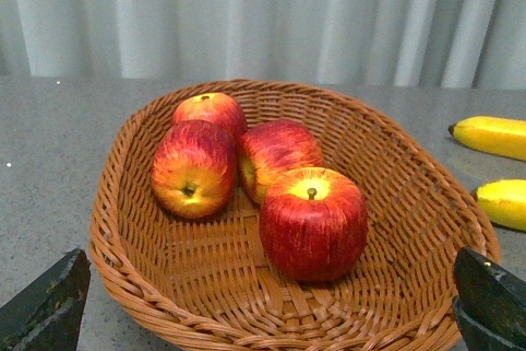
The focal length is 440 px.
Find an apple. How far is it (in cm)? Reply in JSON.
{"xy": [314, 217], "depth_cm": 24.5}
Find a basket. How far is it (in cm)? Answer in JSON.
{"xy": [289, 342], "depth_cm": 17.9}
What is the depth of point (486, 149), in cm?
47.4
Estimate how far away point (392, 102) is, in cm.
61.1
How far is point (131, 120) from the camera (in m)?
0.374
